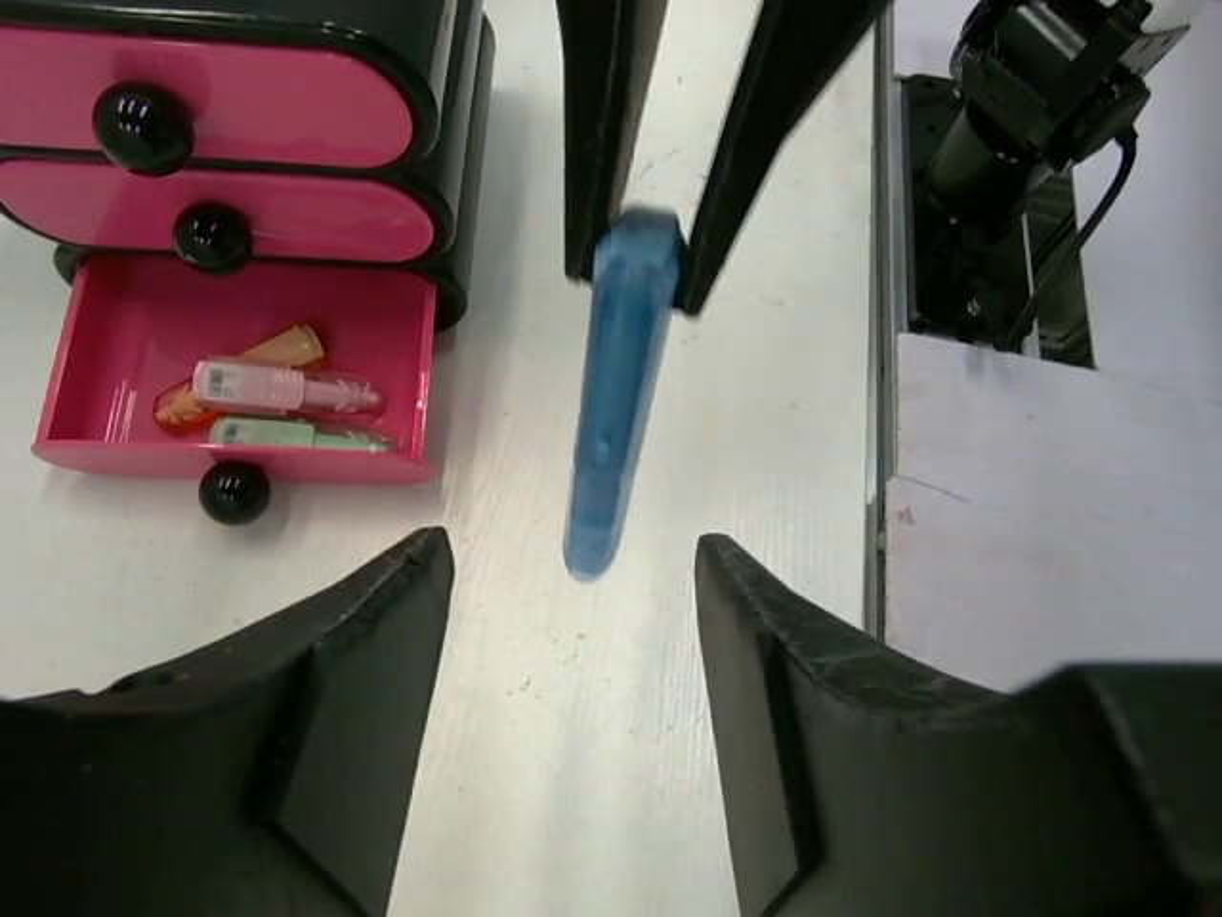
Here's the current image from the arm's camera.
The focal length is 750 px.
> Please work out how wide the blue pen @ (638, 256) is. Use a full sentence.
For the blue pen @ (638, 256), the width is 0.5 in.
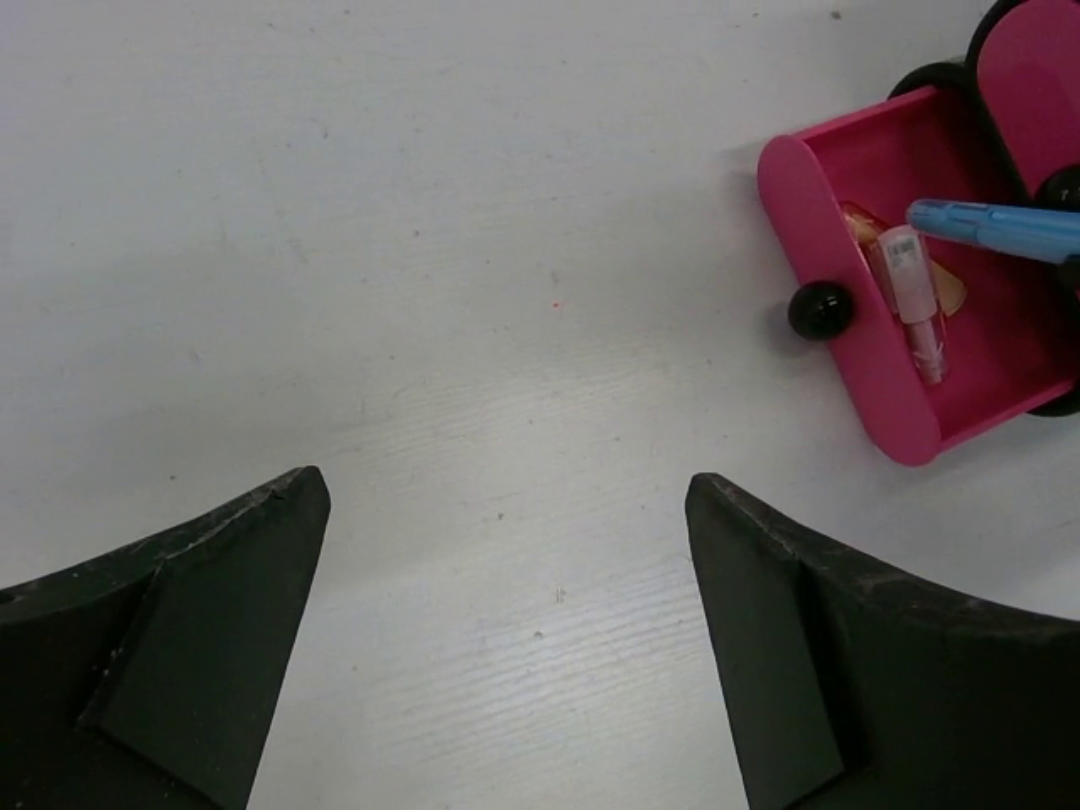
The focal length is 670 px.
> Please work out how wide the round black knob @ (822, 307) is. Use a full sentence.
For the round black knob @ (822, 307), the width is 1.2 in.
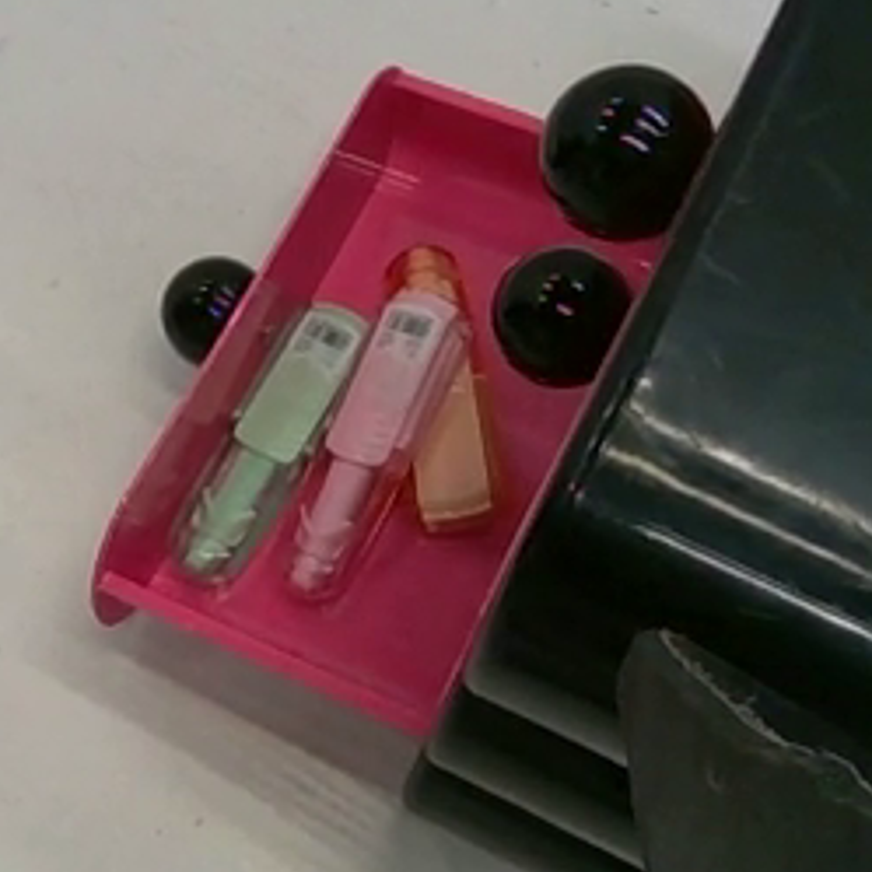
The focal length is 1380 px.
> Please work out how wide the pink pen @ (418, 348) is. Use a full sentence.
For the pink pen @ (418, 348), the width is 0.8 in.
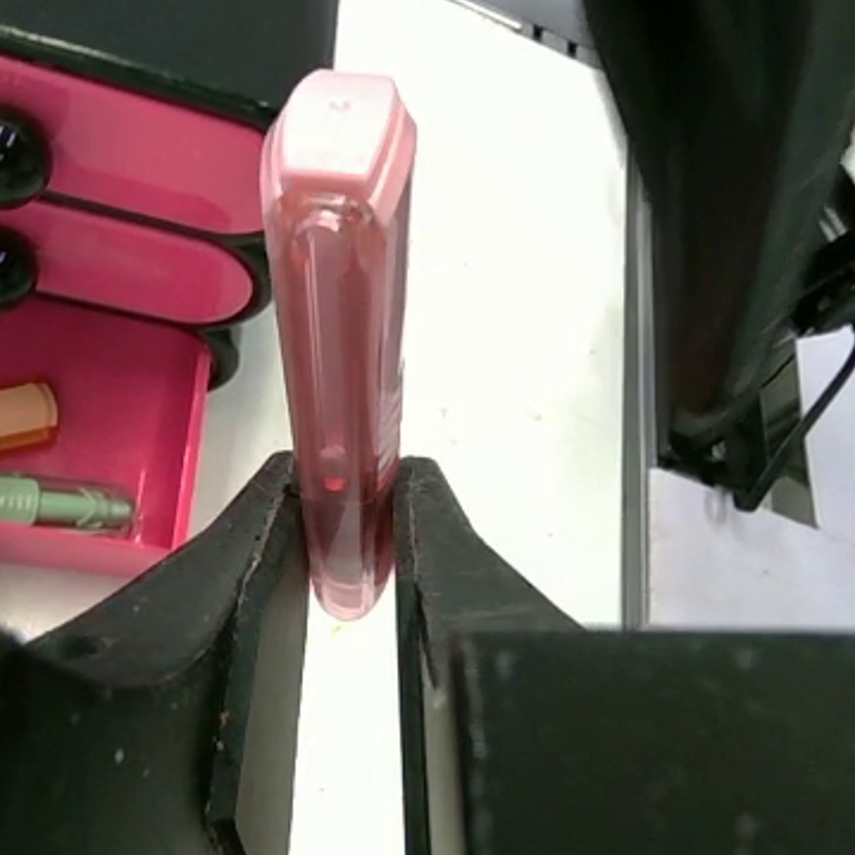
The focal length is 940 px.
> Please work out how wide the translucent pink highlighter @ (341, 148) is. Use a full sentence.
For the translucent pink highlighter @ (341, 148), the width is 0.5 in.
